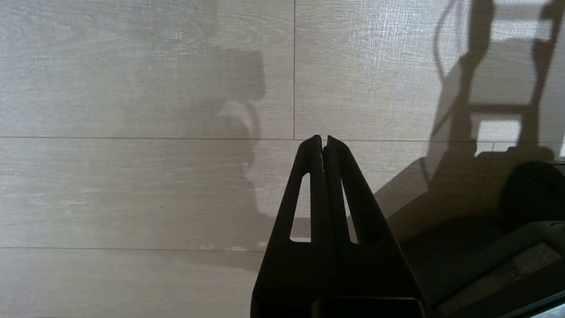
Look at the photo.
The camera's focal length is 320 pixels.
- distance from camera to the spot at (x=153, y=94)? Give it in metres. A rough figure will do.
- ~0.44 m
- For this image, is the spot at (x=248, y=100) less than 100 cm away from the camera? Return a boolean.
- true
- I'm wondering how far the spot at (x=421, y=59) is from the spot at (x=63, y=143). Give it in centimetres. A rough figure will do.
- ~51 cm
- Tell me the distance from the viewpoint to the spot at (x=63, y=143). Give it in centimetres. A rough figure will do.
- ~48 cm
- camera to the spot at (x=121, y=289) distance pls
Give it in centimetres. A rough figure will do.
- ~59 cm
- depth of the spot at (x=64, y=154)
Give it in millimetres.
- ~484 mm
